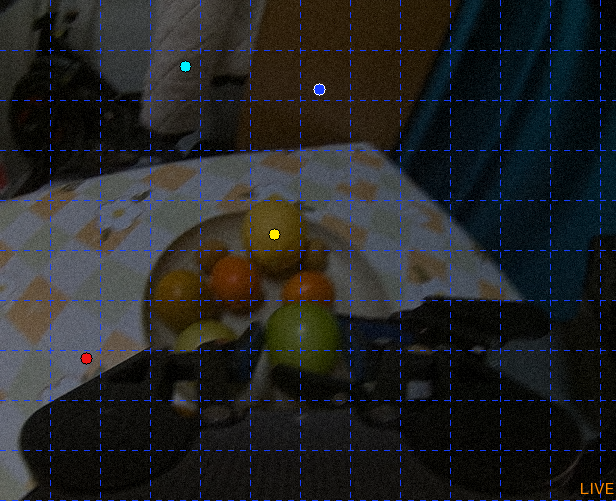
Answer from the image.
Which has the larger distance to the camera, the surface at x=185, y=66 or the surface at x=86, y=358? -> Looks like the surface at x=185, y=66.
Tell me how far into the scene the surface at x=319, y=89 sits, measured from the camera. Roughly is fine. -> 45 cm from the camera.
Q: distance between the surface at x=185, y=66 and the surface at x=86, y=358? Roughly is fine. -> Somewhere around 59 cm.
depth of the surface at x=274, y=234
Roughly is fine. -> The camera is 22 cm from the surface at x=274, y=234.
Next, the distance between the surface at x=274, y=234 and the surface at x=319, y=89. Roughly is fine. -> 37 cm or so.
